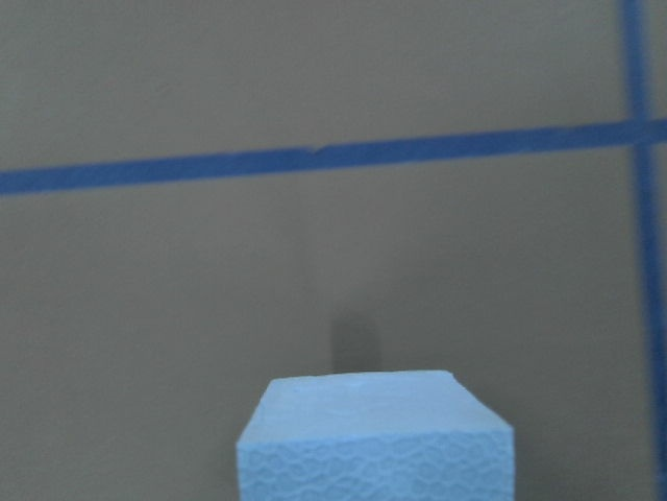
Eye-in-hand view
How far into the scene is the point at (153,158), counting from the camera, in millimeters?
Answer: ~193 mm
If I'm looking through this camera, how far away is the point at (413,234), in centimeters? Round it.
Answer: ~19 cm
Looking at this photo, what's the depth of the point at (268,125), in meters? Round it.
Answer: ~0.19 m
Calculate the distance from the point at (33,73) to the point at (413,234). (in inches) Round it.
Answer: ~7 in
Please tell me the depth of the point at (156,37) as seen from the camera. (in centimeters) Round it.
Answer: ~19 cm
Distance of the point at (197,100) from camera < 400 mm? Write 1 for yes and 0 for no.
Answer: 1
